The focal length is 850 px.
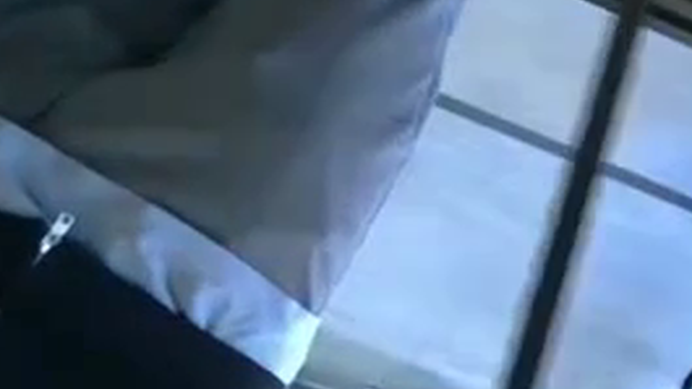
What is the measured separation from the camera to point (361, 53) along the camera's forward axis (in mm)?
703

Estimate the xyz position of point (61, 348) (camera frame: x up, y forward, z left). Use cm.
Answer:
(-10.4, 59.8, 18.3)

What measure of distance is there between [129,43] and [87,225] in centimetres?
18.7

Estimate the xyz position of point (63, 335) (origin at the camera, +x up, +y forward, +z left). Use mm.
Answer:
(-96, 604, 183)

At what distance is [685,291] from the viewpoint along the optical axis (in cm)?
239.4

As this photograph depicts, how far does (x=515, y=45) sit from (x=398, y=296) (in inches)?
57.99

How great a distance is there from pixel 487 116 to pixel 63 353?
1479 millimetres

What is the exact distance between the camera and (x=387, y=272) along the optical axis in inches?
114.12

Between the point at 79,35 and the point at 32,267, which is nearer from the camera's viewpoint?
the point at 32,267

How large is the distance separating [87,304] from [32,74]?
20.4 centimetres

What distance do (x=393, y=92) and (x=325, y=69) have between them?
61mm

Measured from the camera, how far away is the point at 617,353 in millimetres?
2993

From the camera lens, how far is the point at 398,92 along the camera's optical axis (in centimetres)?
72.1

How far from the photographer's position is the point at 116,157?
0.659 metres

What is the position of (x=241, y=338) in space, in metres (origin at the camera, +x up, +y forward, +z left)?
(-0.109, 0.657, 0.075)

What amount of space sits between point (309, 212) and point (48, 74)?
228 mm

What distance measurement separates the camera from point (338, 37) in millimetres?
702

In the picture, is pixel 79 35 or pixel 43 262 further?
pixel 79 35

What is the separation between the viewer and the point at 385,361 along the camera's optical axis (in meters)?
3.785

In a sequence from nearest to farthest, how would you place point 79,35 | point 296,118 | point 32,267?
point 32,267 < point 296,118 < point 79,35

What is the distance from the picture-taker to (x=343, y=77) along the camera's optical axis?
694 mm

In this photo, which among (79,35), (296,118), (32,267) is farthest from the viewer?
(79,35)
